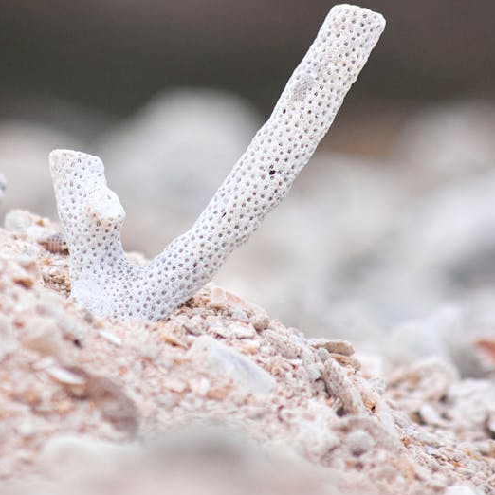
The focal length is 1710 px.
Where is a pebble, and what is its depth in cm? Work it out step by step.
Pixel: (232, 364)
Edges: (193, 341), (273, 389)
Span in the image = √((273 - 193)² + (389 - 341)²) = 93 px
Physical span ≈ 1.5 cm
Distance = focal length · physical span / span in the image = 1710 · 1.5 / 93 = 27.6 cm
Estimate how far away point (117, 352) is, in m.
0.27
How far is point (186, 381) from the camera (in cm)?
27.0
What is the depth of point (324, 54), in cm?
29.1
